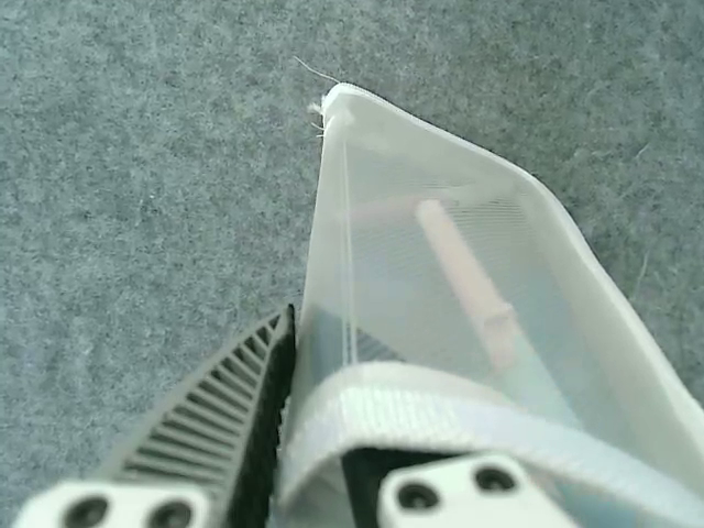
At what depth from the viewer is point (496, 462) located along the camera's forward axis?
71 millimetres

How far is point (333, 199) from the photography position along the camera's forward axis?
25.0 centimetres

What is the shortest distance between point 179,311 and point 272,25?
0.15 m

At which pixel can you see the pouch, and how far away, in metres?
(380, 187), 0.248 metres

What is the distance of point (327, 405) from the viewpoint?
0.297ft

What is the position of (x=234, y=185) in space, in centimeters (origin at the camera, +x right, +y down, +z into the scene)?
(-5.8, -4.0, 24.8)

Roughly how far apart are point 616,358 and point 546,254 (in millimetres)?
67

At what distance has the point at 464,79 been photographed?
10.34 inches

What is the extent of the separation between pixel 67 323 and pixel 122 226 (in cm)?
5.4

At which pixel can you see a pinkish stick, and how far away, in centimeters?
[462, 276], 24.1 centimeters

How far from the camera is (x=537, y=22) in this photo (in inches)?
10.52

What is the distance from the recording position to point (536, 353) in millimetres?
246

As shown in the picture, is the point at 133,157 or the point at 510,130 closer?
the point at 133,157

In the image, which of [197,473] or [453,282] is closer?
[197,473]

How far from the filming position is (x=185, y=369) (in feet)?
0.82

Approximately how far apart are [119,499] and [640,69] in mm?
318

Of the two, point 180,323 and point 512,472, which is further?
point 180,323

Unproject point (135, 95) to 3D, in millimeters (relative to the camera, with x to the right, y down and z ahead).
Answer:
(-103, -82, 240)

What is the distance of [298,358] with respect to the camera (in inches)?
4.80
